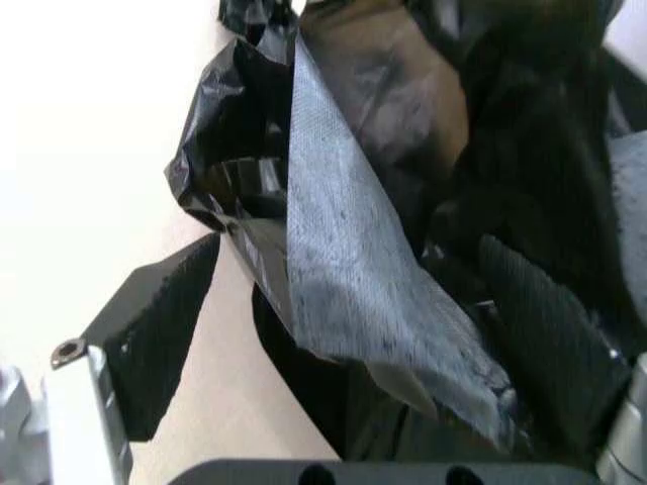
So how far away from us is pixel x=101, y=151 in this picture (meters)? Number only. 0.281
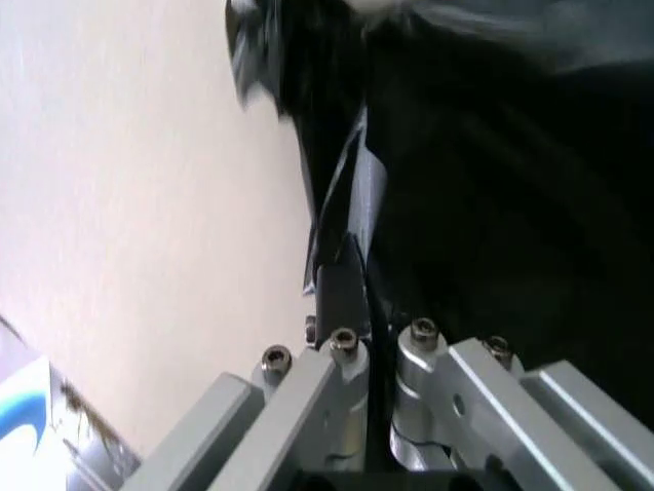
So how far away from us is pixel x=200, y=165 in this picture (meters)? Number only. 0.296
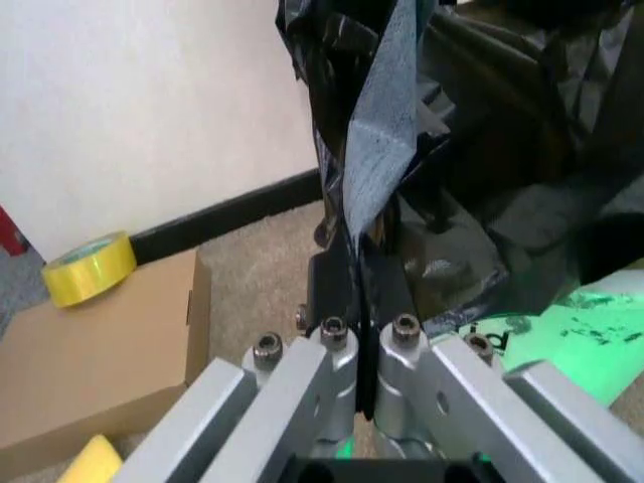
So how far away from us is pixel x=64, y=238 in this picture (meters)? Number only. 0.562
